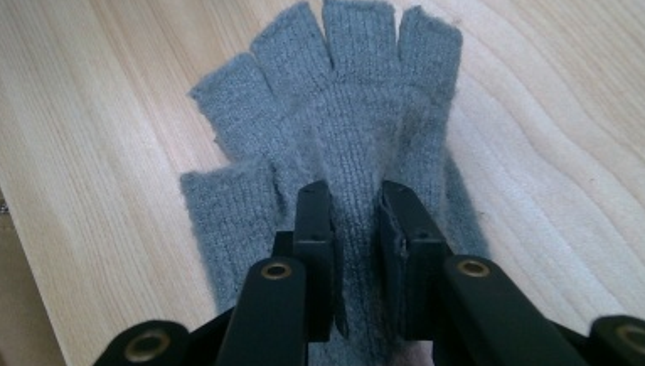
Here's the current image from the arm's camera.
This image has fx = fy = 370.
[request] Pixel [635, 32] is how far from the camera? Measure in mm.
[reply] Roughly 161 millimetres from the viewpoint.
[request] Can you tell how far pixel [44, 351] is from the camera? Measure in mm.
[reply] Around 177 millimetres.
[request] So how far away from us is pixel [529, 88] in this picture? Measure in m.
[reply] Maybe 0.161 metres.
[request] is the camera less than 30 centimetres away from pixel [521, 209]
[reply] yep
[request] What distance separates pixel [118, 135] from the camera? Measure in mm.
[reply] 181 millimetres, roughly.
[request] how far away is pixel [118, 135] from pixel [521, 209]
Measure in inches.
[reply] Around 7.5 inches, point to point.
